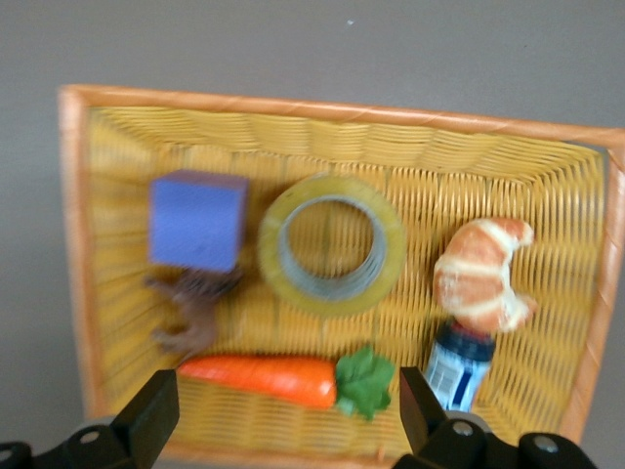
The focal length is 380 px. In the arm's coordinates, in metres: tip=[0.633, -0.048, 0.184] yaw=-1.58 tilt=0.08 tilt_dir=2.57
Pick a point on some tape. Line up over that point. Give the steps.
Tape: pixel (332, 245)
Going straight down, the gripper lands at: (309, 265)
Error right in the image ~ 0.020 m
Error up in the image ~ 0.018 m
Image right, in the arm's axes = (cos(yaw), sin(yaw)) = (cos(-1.58), sin(-1.58)) = (-0.009, -1.000)
Image up, in the arm's axes = (-sin(yaw), cos(yaw)) = (1.000, -0.009)
Move = error right * image right + error up * image up = 0.020 * (-0.009, -1.000) + 0.018 * (1.000, -0.009) = (0.018, -0.020) m
Target = tip + move = (0.633, -0.048) + (0.018, -0.020) = (0.651, -0.068) m
Distance to move = sqrt(0.018**2 + (-0.020)**2) = 0.027 m
Lined up before moving (within 0.02 m)? 0.027 >= 0.02, so no
